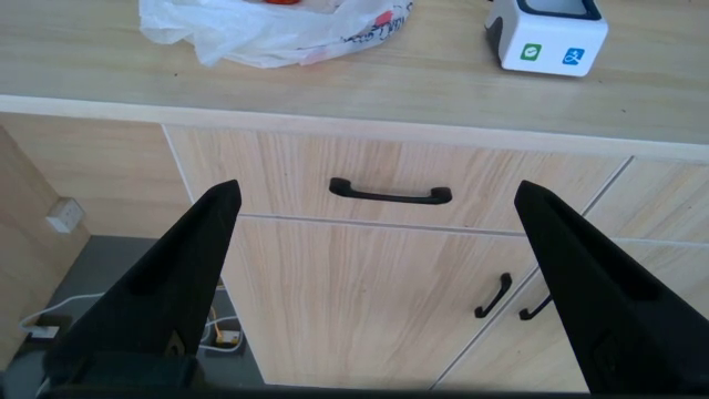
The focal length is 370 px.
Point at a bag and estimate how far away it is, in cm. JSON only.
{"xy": [264, 34], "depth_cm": 31.6}
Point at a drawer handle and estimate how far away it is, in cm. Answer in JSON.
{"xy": [340, 184], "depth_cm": 39.4}
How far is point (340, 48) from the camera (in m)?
0.387
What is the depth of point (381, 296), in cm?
59.8
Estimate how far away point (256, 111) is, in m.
0.336
